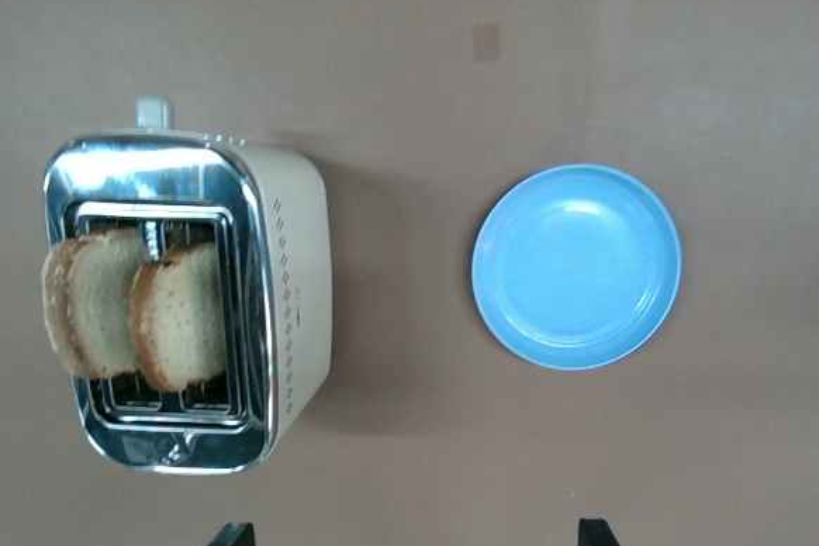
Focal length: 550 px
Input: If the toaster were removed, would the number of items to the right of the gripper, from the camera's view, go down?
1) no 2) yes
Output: 1)
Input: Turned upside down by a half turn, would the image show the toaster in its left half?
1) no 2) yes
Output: 1)
